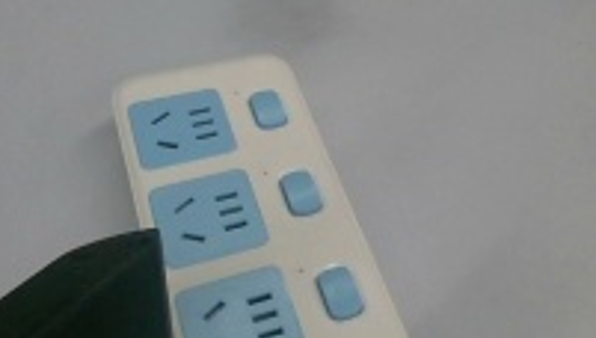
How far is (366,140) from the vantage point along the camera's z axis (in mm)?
287

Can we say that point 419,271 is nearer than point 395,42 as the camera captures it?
Yes

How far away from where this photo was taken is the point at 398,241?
0.26m

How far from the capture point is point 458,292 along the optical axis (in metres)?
0.24

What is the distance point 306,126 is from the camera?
10.07 inches

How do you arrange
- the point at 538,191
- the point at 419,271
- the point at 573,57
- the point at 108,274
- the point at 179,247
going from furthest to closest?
the point at 573,57 > the point at 538,191 > the point at 419,271 > the point at 179,247 > the point at 108,274

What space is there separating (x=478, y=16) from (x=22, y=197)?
0.23 meters

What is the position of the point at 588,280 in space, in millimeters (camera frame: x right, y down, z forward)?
(118, 45, 243)

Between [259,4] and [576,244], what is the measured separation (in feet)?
0.65

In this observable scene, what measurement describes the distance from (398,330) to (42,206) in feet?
0.48

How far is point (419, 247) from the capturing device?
25.4 centimetres

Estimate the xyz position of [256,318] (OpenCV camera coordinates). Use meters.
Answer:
(-0.012, 0.048, 0.208)

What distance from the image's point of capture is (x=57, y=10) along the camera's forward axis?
33.5cm

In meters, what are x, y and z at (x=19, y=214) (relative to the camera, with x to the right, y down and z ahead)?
(-0.102, 0.018, 0.266)

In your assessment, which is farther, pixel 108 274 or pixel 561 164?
pixel 561 164

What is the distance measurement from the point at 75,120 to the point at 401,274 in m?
0.15

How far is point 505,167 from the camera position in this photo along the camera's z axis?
279mm

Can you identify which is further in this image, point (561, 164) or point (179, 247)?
point (561, 164)

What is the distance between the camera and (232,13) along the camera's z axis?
1.102 feet

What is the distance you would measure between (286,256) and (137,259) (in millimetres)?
138

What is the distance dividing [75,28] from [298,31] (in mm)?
102

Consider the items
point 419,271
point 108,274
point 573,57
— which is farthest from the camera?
point 573,57

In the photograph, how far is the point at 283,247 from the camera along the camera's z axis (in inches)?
8.75
